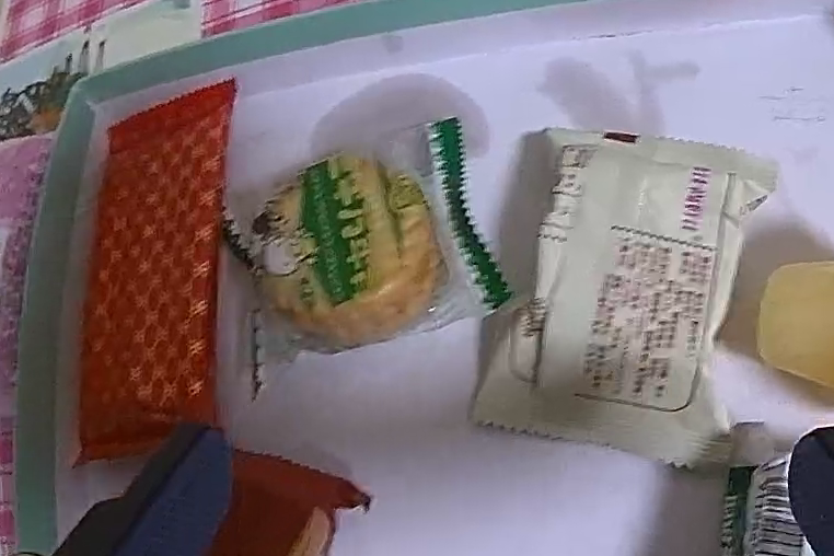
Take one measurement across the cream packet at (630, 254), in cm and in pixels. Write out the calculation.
True span ≈ 8.3 cm
Edge pixels: (593, 443), (654, 137)
Span in pixels = √((654 − 593)² + (443 − 137)²) = 312 px
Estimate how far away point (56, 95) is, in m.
0.239
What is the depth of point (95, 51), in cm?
24.5
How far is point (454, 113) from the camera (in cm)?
21.0
